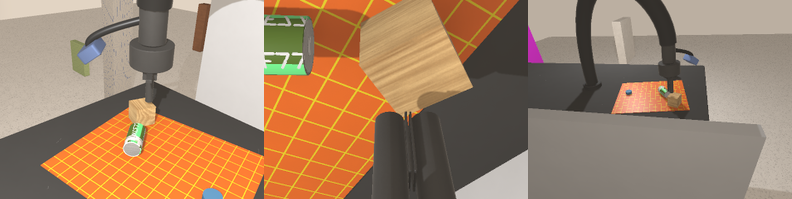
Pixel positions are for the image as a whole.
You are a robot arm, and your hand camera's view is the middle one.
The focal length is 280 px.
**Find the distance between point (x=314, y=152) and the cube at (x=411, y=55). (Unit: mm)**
I'd say 151 mm.

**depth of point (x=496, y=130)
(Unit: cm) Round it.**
Around 25 cm.

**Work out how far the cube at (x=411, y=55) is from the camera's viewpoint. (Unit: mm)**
Depth: 131 mm.

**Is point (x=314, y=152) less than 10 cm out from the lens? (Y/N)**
N

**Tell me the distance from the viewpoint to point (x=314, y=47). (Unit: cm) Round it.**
It's roughly 17 cm from the lens.

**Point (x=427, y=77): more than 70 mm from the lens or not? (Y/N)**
Y

